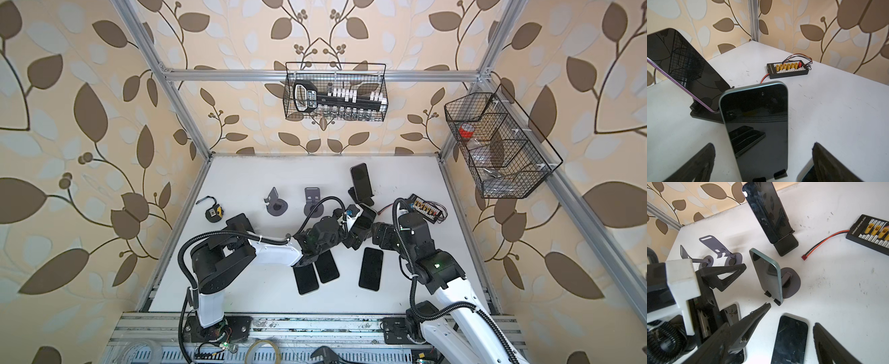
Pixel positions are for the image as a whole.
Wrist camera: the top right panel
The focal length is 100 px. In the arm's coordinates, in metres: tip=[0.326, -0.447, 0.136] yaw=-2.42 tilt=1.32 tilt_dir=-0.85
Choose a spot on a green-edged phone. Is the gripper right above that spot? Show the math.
Green-edged phone: at (755, 125)
Going straight down, the gripper lands at: (763, 174)
Gap right in the image ≈ -0.009 m
Gap up in the image ≈ 0.025 m
Image right, in the arm's axes = (cos(yaw), sin(yaw)) = (cos(-2.42), sin(-2.42)) = (-0.751, -0.661)
Image up, in the arm's axes = (-sin(yaw), cos(yaw)) = (0.661, -0.751)
Move = gap right * image right + gap up * image up = -0.009 * (-0.751, -0.661) + 0.025 * (0.661, -0.751) = (0.023, -0.013) m
New position = tip + move = (0.326, -0.447) + (0.023, -0.013) = (0.349, -0.460) m
Distance to move = sqrt(0.023^2 + (-0.013)^2) = 0.026 m
Lined up (within 0.02 m)? 0.026 >= 0.02, so no
